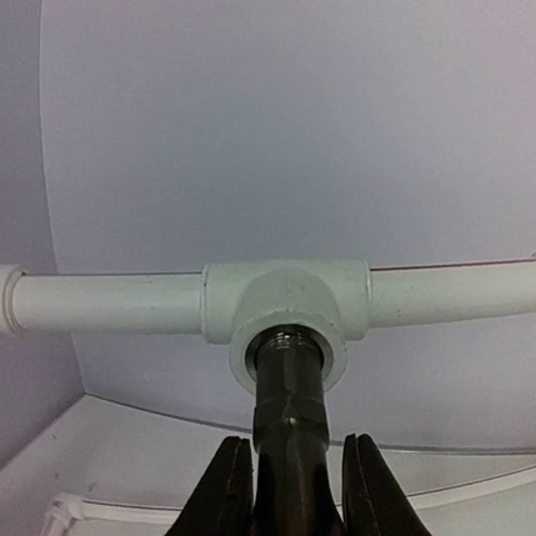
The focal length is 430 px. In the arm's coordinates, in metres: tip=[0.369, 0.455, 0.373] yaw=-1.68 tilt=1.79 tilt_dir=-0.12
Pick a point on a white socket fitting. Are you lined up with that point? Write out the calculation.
White socket fitting: pixel (319, 295)
Spot straight below the gripper: (300, 455)
Offset right in the image ≈ 0.007 m
Offset up in the image ≈ 0.051 m
Image right, in the arm's axes = (cos(yaw), sin(yaw)) = (cos(-1.68), sin(-1.68)) = (-0.109, -0.994)
Image up, in the arm's axes = (-sin(yaw), cos(yaw)) = (0.994, -0.109)
Move = offset right × image right + offset up × image up = 0.007 × (-0.109, -0.994) + 0.051 × (0.994, -0.109) = (0.050, -0.013) m
New position = tip + move = (0.369, 0.455) + (0.050, -0.013) = (0.419, 0.442) m
Distance to move = √(0.050² + (-0.013)²) = 0.052 m
Lined up (within 0.02 m)? 0.052 ≥ 0.02, so no
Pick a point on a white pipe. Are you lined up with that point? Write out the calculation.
White pipe: pixel (96, 304)
Spot straight below the gripper: (300, 455)
Offset right in the image ≈ -0.076 m
Offset up in the image ≈ 0.061 m
Image right, in the arm's axes = (cos(yaw), sin(yaw)) = (cos(-1.68), sin(-1.68)) = (-0.109, -0.994)
Image up, in the arm's axes = (-sin(yaw), cos(yaw)) = (0.994, -0.109)
Move = offset right × image right + offset up × image up = -0.076 × (-0.109, -0.994) + 0.061 × (0.994, -0.109) = (0.069, 0.069) m
New position = tip + move = (0.369, 0.455) + (0.069, 0.069) = (0.438, 0.524) m
Distance to move = √(0.069² + 0.069²) = 0.098 m
Lined up (within 0.02 m)? 0.098 ≥ 0.02, so no
